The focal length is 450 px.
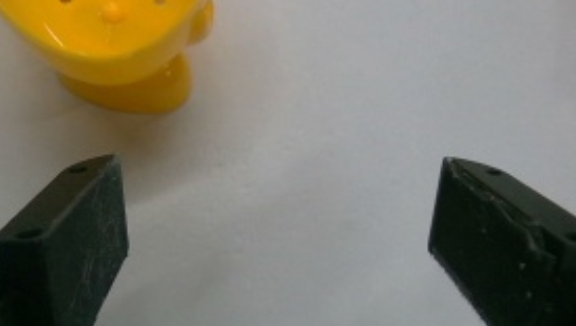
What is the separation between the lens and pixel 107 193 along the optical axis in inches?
3.70

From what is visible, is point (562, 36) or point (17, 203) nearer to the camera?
point (17, 203)

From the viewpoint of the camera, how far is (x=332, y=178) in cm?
17.0

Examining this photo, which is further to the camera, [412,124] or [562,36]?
[562,36]

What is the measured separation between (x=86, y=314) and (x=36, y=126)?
95mm

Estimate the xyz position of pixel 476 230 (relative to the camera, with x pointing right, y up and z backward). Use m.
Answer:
(0.038, -0.014, -0.094)

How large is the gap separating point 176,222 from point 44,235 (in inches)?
3.13

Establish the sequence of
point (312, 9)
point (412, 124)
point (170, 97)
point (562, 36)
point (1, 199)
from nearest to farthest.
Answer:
point (1, 199) → point (170, 97) → point (412, 124) → point (312, 9) → point (562, 36)

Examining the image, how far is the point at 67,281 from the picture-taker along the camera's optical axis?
7.5 centimetres

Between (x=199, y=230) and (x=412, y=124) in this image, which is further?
(x=412, y=124)

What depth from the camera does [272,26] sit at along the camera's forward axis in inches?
7.94

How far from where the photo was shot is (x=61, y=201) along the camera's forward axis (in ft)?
0.259

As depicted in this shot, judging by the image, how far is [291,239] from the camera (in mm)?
154

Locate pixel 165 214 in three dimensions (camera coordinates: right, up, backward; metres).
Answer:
(-0.041, -0.017, -0.148)

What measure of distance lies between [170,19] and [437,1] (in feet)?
0.464

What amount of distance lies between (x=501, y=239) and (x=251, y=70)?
0.412 ft

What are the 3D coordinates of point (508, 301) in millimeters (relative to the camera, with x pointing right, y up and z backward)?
(40, -25, -84)

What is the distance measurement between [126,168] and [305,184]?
6.4cm

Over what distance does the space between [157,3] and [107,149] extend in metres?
0.054

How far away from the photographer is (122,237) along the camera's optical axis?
10.2 cm

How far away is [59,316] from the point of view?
0.071 m

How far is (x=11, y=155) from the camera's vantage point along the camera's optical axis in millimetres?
145

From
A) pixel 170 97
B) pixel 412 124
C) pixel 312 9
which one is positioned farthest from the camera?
pixel 312 9
